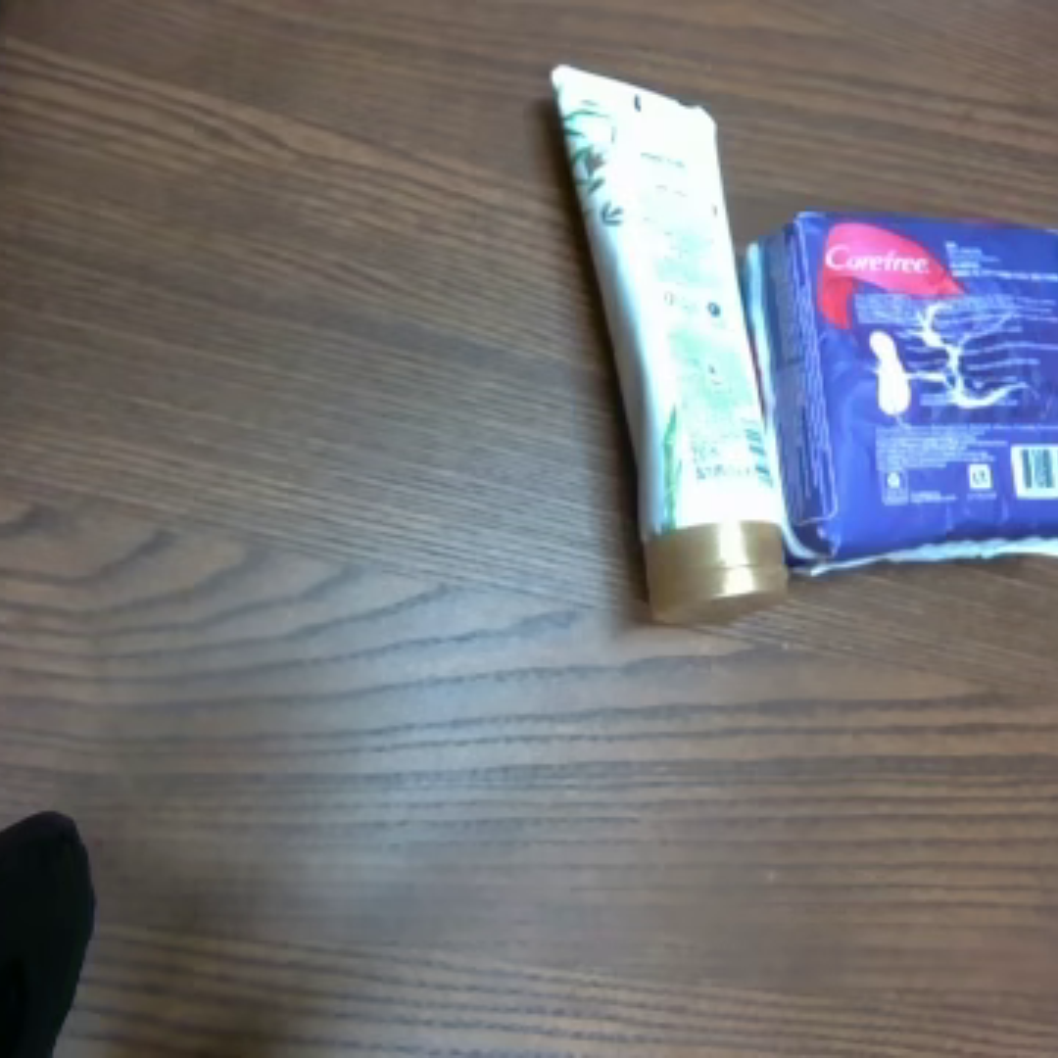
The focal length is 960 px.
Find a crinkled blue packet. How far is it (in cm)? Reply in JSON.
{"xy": [912, 312], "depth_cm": 34.0}
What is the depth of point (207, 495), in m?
0.319
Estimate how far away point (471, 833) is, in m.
0.318
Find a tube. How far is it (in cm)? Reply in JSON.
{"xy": [639, 136], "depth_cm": 35.9}
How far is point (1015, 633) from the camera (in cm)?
38.8
